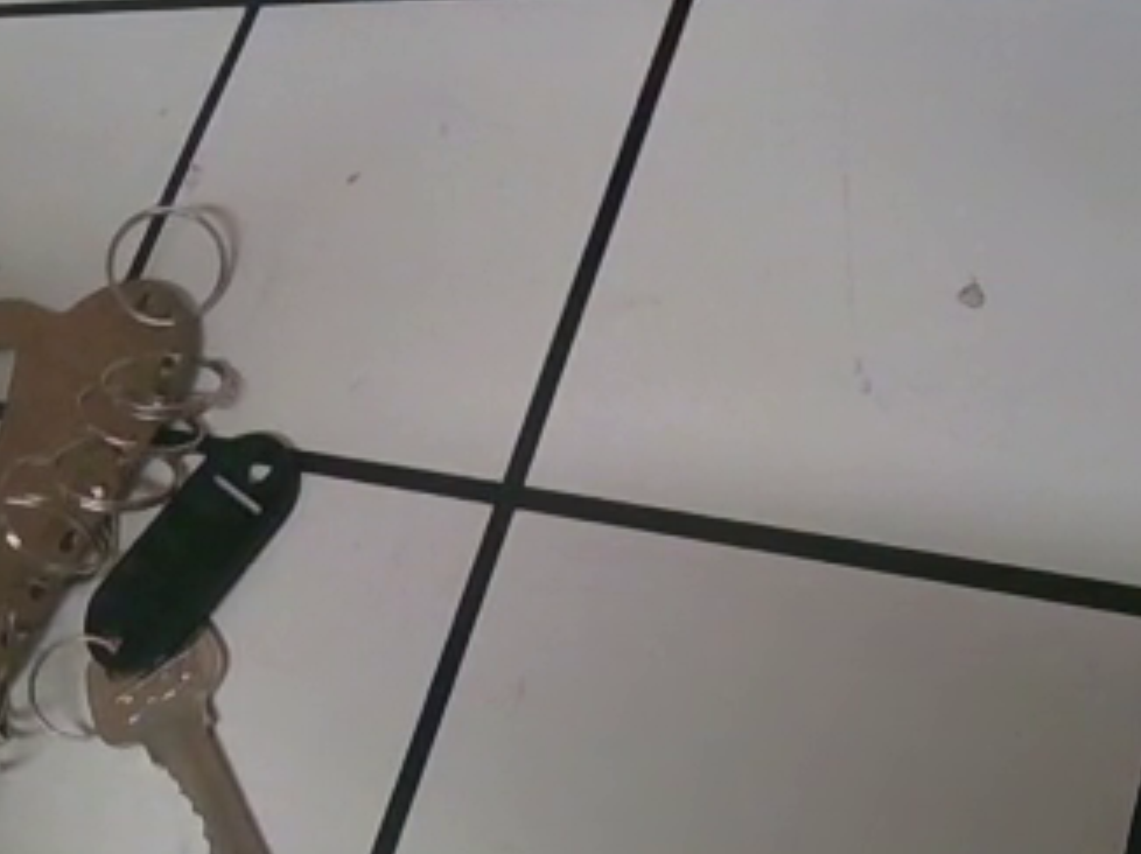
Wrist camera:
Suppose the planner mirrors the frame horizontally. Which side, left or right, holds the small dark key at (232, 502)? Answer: right
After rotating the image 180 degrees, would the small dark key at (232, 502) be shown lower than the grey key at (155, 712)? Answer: yes
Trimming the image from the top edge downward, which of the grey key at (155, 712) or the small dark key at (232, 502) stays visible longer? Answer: the grey key
